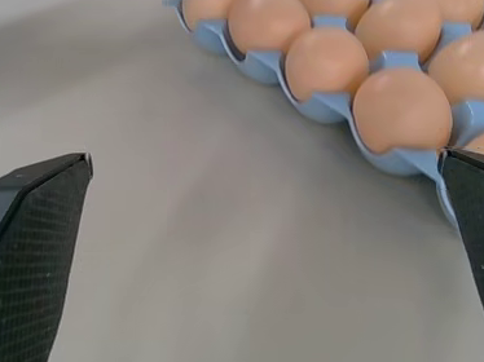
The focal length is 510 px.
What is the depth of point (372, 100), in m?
0.23
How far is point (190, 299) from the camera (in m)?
0.20
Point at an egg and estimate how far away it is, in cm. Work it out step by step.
Pixel: (400, 107)
Opposite edges: (354, 114), (449, 105)
Size in the image = √((449 − 354)² + (114 − 105)²) = 95 px
Real size ≈ 4.2 cm
Depth = focal length × real size / size in the image = 510 × 4.2 / 95 = 22.5 cm
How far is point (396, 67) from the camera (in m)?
0.24
